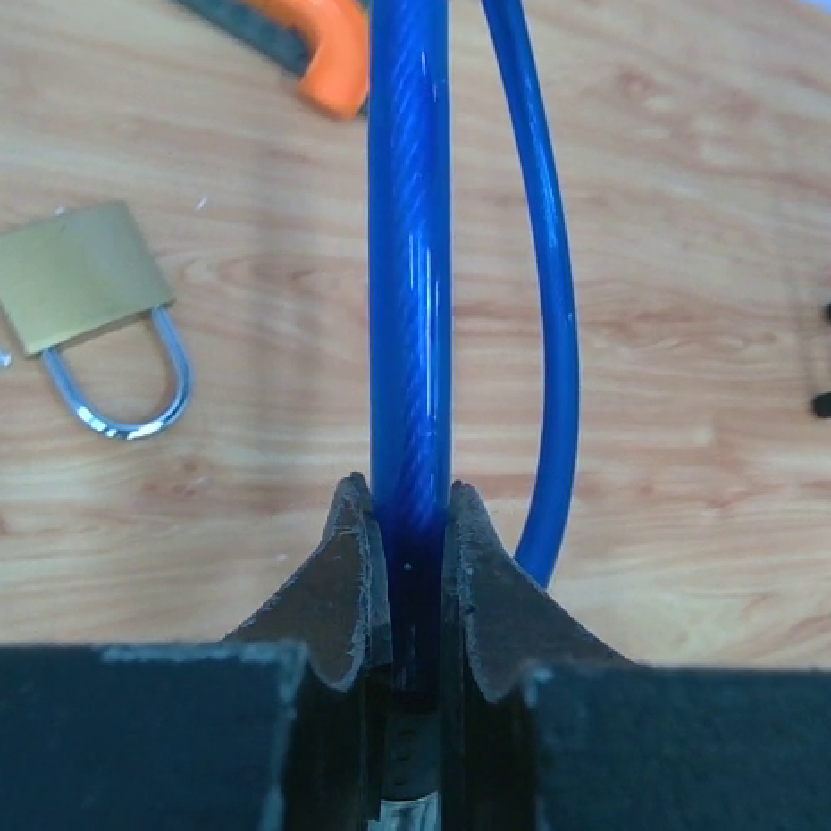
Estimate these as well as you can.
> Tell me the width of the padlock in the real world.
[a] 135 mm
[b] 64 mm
b
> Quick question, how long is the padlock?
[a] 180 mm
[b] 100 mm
b
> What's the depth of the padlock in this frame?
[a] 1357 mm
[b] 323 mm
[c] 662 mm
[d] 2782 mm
b
